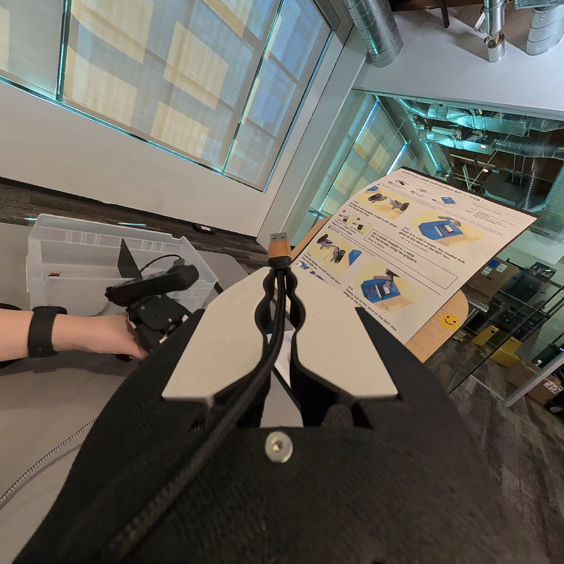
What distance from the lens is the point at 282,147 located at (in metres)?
3.31

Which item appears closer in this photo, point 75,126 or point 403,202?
point 403,202

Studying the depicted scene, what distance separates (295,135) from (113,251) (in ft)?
11.22

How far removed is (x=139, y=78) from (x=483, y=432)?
14.456 ft

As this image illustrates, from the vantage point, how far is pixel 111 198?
8.062 feet

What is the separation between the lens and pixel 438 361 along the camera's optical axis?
3075 millimetres

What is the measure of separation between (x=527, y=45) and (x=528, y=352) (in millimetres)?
5467

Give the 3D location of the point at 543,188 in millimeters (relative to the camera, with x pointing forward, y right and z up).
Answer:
(4262, 4707, 1691)

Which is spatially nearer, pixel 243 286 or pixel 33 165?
pixel 243 286

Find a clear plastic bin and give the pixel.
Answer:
[91,253]

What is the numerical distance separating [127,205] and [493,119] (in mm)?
4234

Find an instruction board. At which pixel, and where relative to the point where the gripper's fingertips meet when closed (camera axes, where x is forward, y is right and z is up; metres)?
(412,244), offset (0.288, 0.240, 0.062)

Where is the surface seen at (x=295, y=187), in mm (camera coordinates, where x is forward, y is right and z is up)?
(3436, 203, 1371)

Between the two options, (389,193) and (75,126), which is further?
(75,126)

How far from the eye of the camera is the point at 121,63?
2000 millimetres

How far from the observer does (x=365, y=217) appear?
1.631 ft

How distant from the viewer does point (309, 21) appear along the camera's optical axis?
2663 millimetres

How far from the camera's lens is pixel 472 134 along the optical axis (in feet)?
11.15

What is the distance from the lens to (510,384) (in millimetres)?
3625
